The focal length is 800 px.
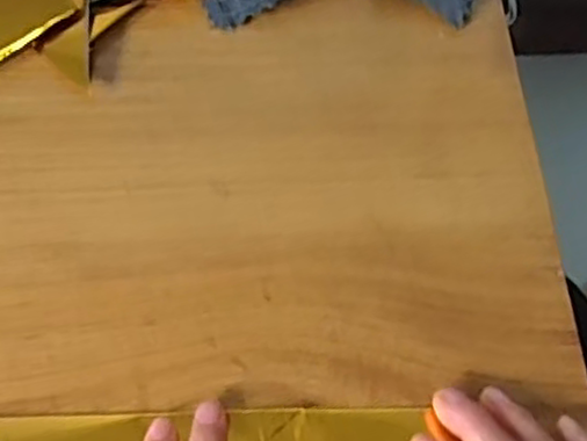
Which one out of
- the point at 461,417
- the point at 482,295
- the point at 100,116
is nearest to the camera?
the point at 461,417

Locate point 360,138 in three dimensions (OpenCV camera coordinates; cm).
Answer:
(3.8, -4.6, 46.3)

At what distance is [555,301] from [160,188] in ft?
0.722

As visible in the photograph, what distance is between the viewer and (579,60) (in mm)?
1104

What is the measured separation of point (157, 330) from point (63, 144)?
0.415 ft

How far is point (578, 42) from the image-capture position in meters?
1.128

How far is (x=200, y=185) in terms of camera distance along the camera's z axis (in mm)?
447

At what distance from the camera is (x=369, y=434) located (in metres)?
0.381

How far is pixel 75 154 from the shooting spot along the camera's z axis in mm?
453

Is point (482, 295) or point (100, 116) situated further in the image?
point (100, 116)

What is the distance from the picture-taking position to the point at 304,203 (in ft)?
1.448

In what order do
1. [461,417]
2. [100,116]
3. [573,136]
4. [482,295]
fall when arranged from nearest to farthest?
[461,417], [482,295], [100,116], [573,136]

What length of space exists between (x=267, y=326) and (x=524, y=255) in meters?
0.144

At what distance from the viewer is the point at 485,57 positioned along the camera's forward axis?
494 mm

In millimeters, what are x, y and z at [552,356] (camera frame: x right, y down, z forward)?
(132, 70, 404)

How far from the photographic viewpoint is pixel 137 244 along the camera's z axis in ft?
1.403

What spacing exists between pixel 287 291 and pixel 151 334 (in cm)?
7.2

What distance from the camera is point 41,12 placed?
479 millimetres

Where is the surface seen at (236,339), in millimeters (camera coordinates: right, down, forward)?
(-29, 60, 401)

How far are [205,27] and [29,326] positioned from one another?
8.25 inches

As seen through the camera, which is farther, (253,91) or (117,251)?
(253,91)

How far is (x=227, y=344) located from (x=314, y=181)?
0.107 meters

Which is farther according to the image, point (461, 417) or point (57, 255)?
point (57, 255)
